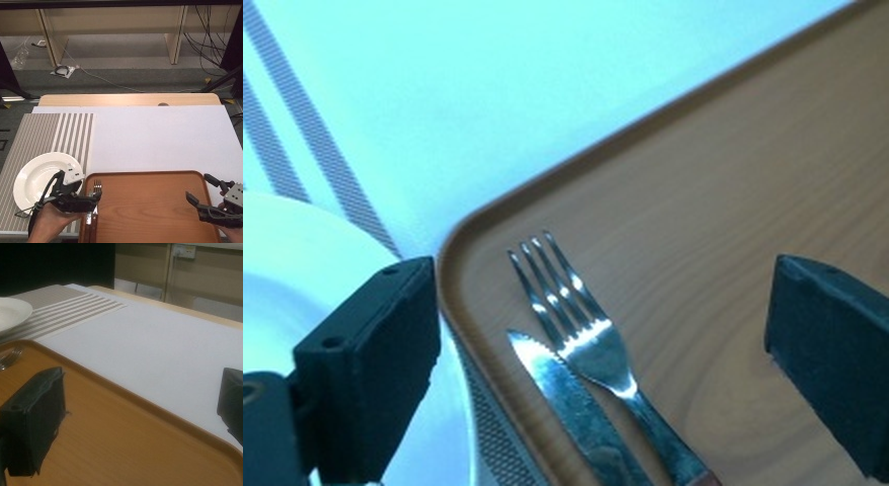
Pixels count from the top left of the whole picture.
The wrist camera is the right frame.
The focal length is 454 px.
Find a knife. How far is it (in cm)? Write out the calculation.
Location: (568, 401)
Edges: (566, 429), (599, 407)
Apparent size = sqrt((599 - 566)^2 + (429 - 407)^2) = 40 px
Real size: about 1.4 cm
Depth = focal length * real size / apparent size = 454 * 1.4 / 40 = 15.9 cm
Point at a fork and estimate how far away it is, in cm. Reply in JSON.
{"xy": [585, 338], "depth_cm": 18.1}
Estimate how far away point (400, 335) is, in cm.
7.9
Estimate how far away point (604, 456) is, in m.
0.162
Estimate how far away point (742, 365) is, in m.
0.179
